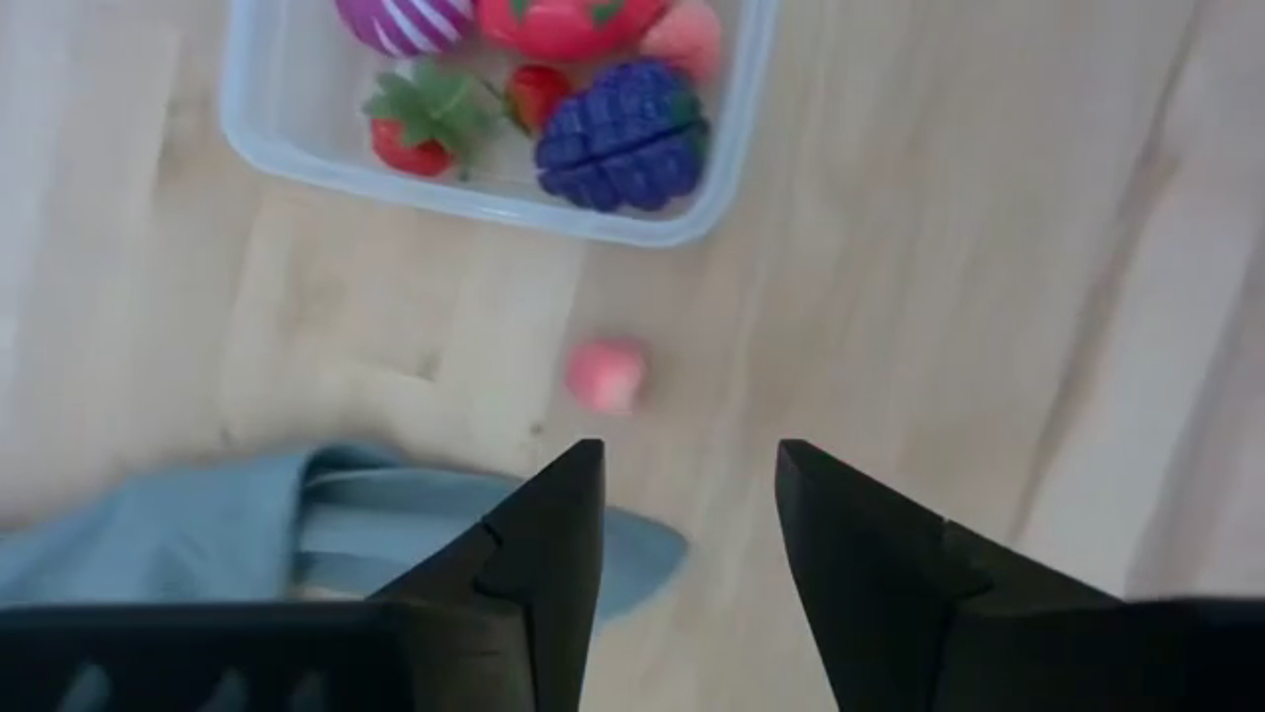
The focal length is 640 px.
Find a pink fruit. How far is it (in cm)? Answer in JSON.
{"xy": [607, 372], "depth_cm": 24.0}
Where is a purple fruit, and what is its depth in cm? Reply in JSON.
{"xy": [617, 135], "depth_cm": 20.2}
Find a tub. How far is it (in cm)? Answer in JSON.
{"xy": [267, 119], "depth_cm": 21.7}
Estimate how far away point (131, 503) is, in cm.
25.0
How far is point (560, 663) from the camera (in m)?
0.073
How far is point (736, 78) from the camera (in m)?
0.194
